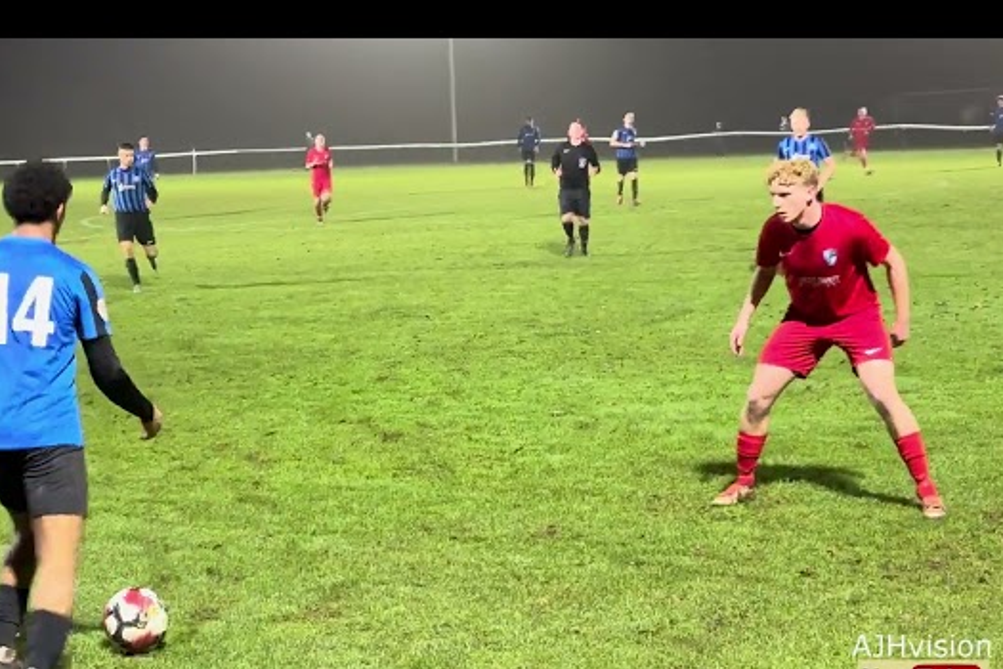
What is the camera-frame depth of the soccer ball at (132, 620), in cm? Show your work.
Edge pixels: (135, 586), (135, 654)
Actual span across the view ~ 27.7 cm
Span in the image = 654 - 586 = 68 px
Focal length ~ 1350 px
Depth = focal length * actual span / span in the image = 1350 * 27.7 / 68 = 549.9 cm
